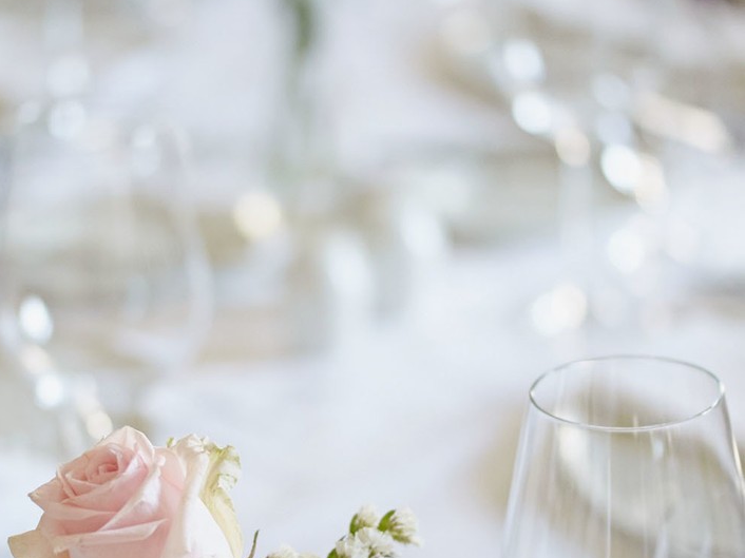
(1) What's the z-distance of the wine glass seen at [95, 265] from the camera, in m? Just the number.
Solution: 1.27
